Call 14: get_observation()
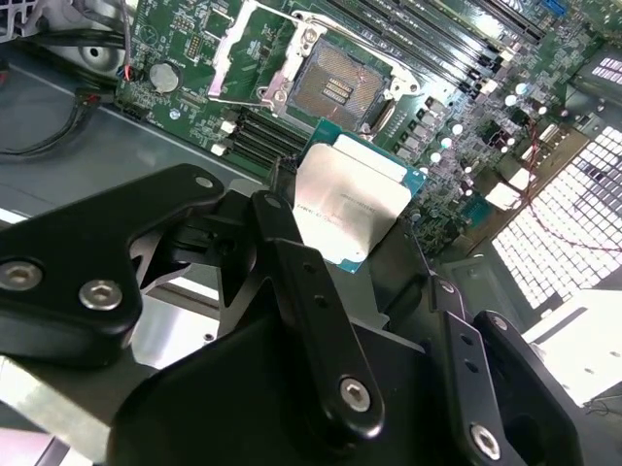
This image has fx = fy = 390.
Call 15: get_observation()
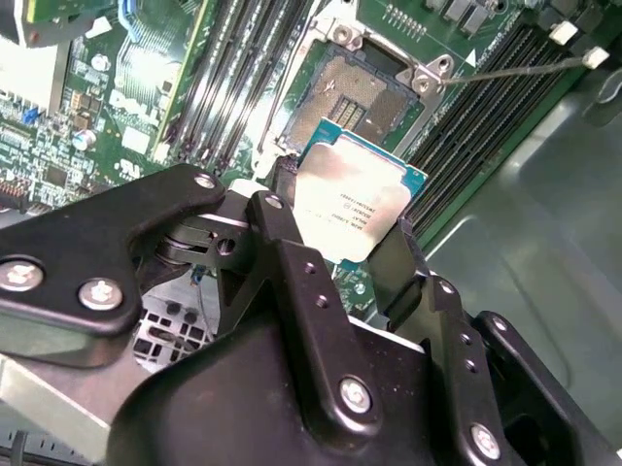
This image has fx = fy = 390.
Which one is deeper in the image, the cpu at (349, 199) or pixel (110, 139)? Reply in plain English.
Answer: Pixel (110, 139) is more distant.
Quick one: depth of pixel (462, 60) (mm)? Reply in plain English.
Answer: Roughly 185 mm from the viewpoint.
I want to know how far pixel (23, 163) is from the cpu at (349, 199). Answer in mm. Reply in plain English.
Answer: It's about 199 mm.
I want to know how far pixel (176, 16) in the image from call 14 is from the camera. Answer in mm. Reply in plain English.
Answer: It's roughly 252 mm from the lens.
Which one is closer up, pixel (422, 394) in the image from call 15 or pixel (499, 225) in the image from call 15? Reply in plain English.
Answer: Pixel (422, 394) in the image from call 15.
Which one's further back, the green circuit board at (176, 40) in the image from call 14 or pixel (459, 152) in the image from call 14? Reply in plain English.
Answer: Pixel (459, 152) in the image from call 14 is deeper.
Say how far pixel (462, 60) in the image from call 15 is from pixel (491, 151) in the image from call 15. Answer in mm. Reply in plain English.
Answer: It comes to 52 mm.
